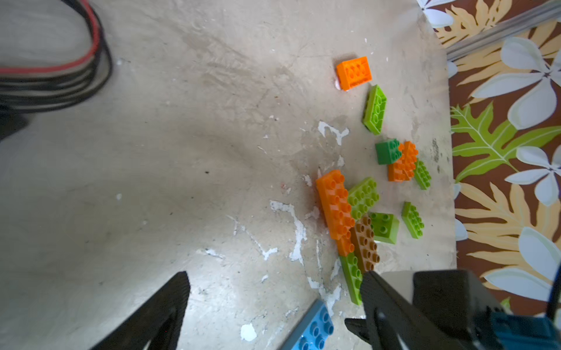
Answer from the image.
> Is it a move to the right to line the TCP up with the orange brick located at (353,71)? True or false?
true
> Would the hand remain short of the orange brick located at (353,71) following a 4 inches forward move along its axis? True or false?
true
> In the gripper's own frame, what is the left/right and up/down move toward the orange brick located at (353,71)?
right 3.9 inches and up 3.2 inches
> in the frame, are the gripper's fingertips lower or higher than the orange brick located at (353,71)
lower
